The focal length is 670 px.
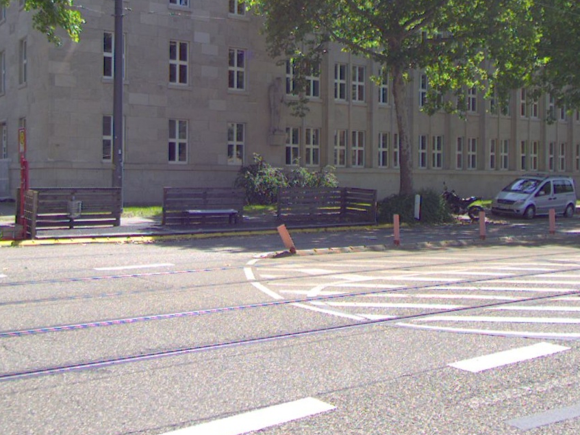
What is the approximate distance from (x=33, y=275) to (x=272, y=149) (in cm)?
2530

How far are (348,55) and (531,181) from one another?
488 inches

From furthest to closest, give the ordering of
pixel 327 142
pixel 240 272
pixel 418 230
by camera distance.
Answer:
pixel 327 142
pixel 418 230
pixel 240 272

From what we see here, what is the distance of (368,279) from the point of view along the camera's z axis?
9645 millimetres

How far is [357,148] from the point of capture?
128 feet

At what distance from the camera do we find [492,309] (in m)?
7.58

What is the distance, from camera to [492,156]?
46.1m

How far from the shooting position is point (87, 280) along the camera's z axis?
8920mm

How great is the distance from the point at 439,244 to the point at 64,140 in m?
18.1

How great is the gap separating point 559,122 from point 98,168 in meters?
35.7

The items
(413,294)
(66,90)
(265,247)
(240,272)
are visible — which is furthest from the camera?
(66,90)

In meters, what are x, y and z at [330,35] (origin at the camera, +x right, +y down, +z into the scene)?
(1.93, -8.61, 33.09)

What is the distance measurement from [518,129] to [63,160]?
32300mm

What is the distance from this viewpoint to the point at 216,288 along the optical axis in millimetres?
8362

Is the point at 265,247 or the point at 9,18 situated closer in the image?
the point at 265,247

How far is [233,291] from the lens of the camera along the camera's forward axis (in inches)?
327

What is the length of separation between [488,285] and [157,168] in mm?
22436

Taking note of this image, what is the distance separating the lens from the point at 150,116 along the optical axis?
1170 inches

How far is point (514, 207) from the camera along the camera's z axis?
97.5ft

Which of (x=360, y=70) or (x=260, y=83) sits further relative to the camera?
(x=360, y=70)

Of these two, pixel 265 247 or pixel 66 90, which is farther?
pixel 66 90

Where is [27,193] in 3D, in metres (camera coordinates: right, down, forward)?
(-6.86, -0.59, 16.90)

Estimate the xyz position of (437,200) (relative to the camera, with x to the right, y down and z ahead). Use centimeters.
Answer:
(552, -67, 2655)
